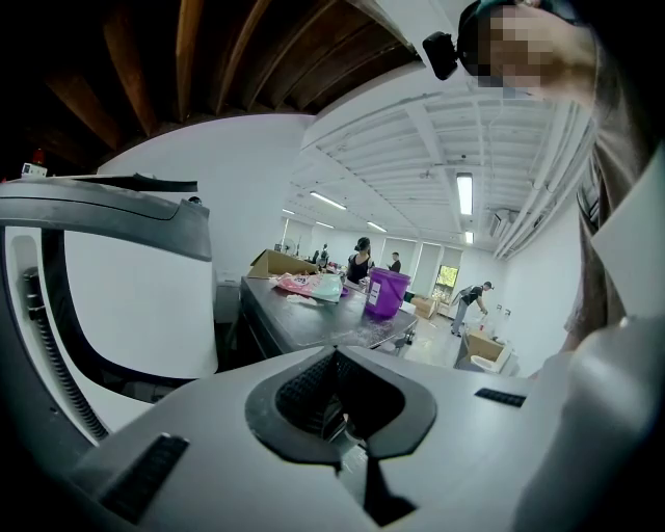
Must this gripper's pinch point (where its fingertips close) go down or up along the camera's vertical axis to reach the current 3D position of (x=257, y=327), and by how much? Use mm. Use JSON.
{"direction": "down", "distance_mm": 114}

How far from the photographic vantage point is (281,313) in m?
0.389

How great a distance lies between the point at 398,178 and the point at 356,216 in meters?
2.270

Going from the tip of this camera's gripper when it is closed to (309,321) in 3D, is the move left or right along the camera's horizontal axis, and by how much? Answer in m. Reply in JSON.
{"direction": "left", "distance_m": 0.066}

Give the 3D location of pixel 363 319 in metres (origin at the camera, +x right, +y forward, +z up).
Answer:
(0.100, 0.488, -0.164)

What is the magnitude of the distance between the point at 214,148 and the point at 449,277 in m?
5.759

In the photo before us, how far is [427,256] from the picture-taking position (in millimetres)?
4437

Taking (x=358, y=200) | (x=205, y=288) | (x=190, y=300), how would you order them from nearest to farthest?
(x=190, y=300) < (x=205, y=288) < (x=358, y=200)

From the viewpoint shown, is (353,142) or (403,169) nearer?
(353,142)

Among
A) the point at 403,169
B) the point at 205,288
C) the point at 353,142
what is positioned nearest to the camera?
the point at 205,288

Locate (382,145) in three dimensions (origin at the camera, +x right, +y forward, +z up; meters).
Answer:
(0.696, 1.775, 1.686)

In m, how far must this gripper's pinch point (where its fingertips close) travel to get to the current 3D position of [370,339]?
0.296

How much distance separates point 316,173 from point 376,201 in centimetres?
161.5

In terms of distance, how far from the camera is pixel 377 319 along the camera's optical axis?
1.688ft

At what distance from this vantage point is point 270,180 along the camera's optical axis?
4.522 ft

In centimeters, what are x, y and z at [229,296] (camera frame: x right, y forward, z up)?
(-71.6, 97.3, -19.4)

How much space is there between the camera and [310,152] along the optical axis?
6.984 feet

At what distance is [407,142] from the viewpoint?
5.136ft

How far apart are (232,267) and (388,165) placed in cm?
262.7

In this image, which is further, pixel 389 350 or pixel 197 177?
pixel 197 177

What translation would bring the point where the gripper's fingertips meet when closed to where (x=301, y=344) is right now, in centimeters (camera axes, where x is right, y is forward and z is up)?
(-6.6, 17.1, -9.2)

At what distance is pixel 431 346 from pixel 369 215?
3640 millimetres

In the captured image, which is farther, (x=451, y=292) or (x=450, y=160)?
(x=451, y=292)

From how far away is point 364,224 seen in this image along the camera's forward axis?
189.19 inches

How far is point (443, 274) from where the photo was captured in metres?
4.303

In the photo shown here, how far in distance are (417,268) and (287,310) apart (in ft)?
16.346

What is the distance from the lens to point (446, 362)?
75.57 inches
